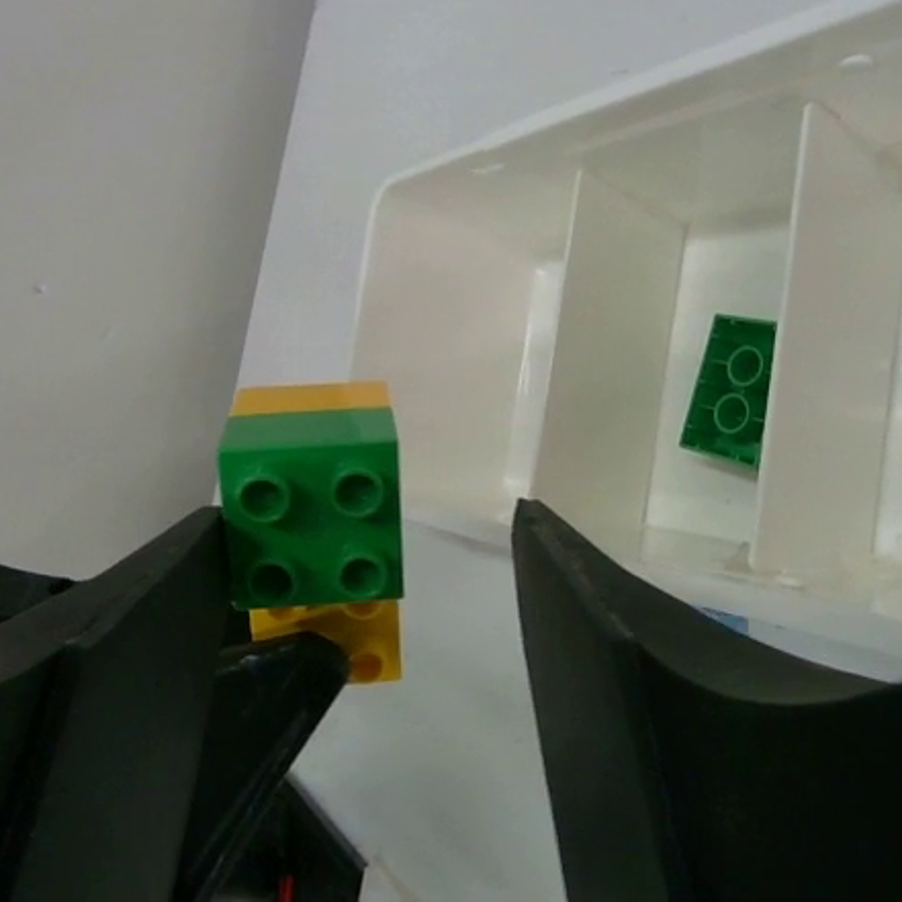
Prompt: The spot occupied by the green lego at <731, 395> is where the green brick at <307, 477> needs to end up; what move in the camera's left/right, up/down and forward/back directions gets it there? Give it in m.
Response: Right: 0.124 m, up: 0.017 m, forward: 0.128 m

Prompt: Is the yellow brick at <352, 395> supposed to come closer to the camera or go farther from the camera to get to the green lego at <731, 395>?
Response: Farther

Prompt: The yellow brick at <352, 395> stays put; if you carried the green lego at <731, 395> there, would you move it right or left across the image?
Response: Left

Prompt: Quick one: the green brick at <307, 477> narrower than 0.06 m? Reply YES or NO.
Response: YES

